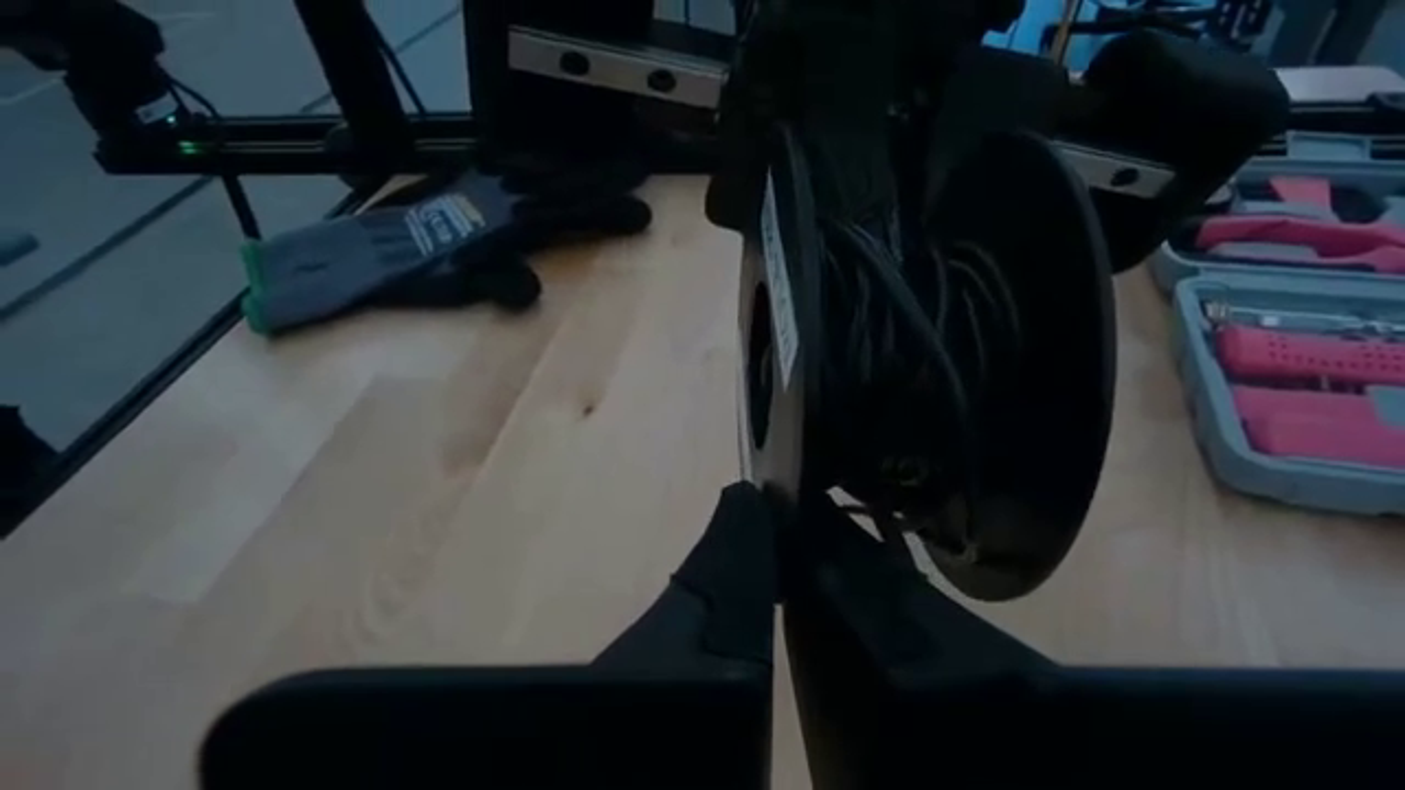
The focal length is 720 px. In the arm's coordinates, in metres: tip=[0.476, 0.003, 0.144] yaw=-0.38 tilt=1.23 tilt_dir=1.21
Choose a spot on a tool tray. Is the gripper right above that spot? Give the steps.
Tool tray: pixel (1280, 418)
Spot straight below the gripper: (777, 518)
Gap right in the picture ~ 0.200 m
Gap up in the picture ~ 0.130 m
Picture right, in the arm's axes = (cos(yaw), sin(yaw)) = (cos(-0.38), sin(-0.38)) = (0.929, -0.371)
Picture up, in the arm's axes = (-sin(yaw), cos(yaw)) = (0.371, 0.929)
Move = gap right * picture right + gap up * picture up = 0.200 * (0.929, -0.371) + 0.130 * (0.371, 0.929) = (0.234, 0.047) m
New position = tip + move = (0.476, 0.003) + (0.234, 0.047) = (0.710, 0.050) m
Distance to move = sqrt(0.234**2 + 0.047**2) = 0.239 m
Lined up (within 0.02 m)? 0.239 >= 0.02, so no
